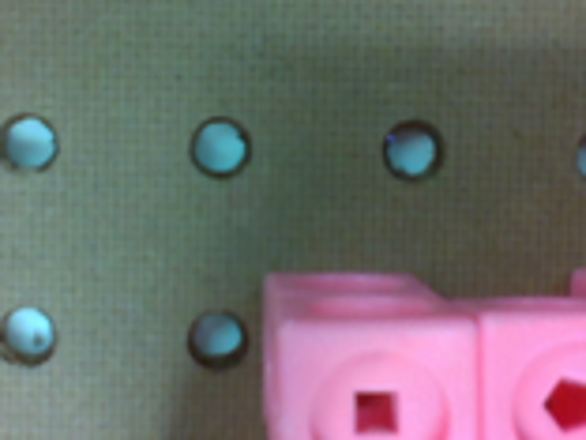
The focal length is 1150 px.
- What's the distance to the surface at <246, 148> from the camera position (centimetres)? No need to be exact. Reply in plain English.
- Relative to the camera, the surface at <246, 148> sits at a depth of 15 cm.
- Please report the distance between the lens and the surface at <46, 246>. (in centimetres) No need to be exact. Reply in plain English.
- From where the picture was taken, the surface at <46, 246> is about 15 cm away.
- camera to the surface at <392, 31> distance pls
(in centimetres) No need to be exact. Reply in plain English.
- The camera is separated from the surface at <392, 31> by 15 cm.
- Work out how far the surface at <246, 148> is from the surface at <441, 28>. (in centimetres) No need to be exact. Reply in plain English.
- The surface at <246, 148> and the surface at <441, 28> are 3 cm apart.
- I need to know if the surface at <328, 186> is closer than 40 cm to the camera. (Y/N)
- Y
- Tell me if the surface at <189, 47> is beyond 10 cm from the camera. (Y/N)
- Y
